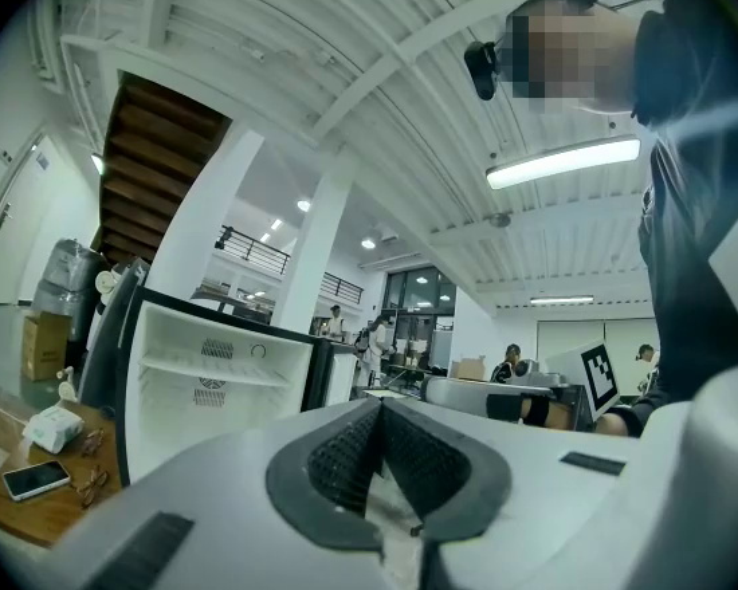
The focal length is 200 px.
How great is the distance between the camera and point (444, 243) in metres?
2.60

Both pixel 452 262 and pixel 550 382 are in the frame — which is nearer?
pixel 550 382

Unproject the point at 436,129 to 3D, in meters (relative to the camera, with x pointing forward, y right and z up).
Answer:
(1.338, 0.541, 1.365)

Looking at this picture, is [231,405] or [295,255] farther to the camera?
[295,255]

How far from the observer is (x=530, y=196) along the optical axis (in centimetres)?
162.8

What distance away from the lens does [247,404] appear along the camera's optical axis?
54.9 centimetres

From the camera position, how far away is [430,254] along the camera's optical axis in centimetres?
281.0

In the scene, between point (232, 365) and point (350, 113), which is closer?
point (232, 365)

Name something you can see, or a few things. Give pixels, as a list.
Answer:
- shelf (212, 369)

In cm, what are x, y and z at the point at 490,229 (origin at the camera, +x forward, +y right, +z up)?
(209.4, 141.9, 77.5)

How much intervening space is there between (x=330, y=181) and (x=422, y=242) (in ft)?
4.68

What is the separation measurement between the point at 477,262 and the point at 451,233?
40.37 inches

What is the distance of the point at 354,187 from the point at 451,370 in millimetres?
5080

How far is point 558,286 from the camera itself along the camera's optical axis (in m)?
2.79

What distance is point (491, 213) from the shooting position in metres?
2.05

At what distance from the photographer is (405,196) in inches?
86.06

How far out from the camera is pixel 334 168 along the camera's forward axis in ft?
5.36

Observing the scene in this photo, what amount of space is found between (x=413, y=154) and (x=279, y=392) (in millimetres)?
2055
